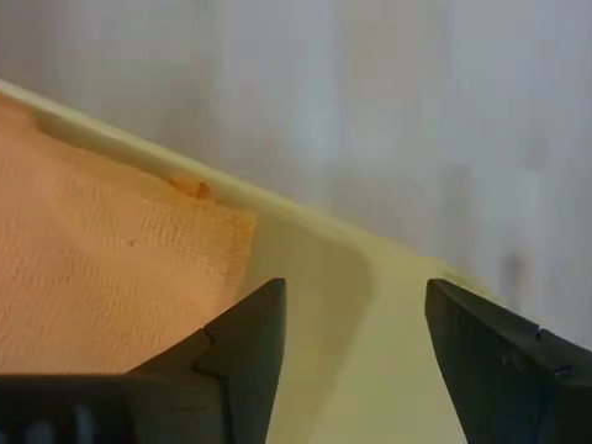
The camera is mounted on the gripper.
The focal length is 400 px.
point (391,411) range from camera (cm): 16.5
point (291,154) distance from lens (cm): 15.0
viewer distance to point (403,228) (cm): 15.7
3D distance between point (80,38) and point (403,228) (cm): 13.3
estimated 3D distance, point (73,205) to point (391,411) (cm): 14.5
